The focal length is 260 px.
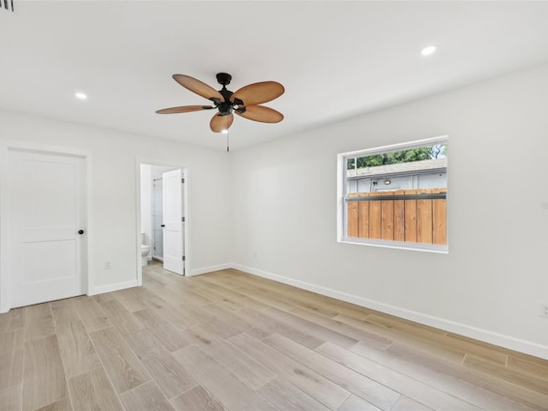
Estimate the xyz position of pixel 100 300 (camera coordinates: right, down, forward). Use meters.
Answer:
(-2.43, 1.32, 3.48)

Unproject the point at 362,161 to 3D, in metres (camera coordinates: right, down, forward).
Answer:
(1.22, -0.60, 3.56)

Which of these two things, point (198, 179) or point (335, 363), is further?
point (198, 179)

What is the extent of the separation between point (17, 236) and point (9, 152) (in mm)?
1077

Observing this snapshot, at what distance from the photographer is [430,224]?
297 centimetres

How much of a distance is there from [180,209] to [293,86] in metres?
3.28

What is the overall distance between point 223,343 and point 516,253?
279cm

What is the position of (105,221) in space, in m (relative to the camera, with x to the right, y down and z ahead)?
(-2.57, 0.25, 3.82)

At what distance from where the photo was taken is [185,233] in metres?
4.79

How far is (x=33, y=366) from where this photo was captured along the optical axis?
2021 millimetres

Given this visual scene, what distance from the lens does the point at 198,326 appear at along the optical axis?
2759 millimetres

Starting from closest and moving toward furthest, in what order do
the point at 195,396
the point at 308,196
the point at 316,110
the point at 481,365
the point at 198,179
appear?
the point at 195,396 < the point at 481,365 < the point at 316,110 < the point at 308,196 < the point at 198,179

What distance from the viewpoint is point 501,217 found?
243cm

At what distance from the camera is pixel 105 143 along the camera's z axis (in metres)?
3.82

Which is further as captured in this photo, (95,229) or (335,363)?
(95,229)

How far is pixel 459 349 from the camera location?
2348 millimetres

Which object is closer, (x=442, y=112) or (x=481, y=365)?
(x=481, y=365)

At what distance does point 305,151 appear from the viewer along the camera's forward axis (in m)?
4.06

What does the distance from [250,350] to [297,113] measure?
9.01 ft

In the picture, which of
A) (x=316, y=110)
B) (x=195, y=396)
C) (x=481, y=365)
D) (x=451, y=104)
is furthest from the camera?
(x=316, y=110)

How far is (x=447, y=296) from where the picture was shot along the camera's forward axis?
272 centimetres

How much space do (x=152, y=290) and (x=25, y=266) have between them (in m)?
1.61

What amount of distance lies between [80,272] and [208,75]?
340 cm
